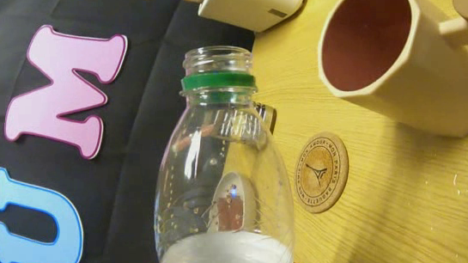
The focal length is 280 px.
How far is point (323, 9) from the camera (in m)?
0.424
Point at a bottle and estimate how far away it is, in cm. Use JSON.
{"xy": [222, 183], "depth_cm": 10.2}
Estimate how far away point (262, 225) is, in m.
0.104
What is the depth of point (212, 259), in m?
0.100
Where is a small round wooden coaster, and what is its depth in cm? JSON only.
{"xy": [322, 159], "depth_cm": 35.2}
